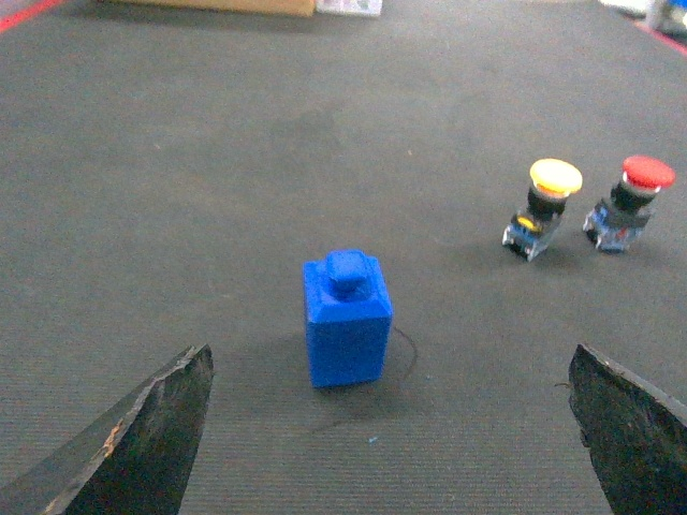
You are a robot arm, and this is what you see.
The blue bin at pixel <349, 310>: how wide (inches)?
1.8
Compute the depth of the blue bin at pixel <349, 310> in camera coordinates. (in inches)
9.1
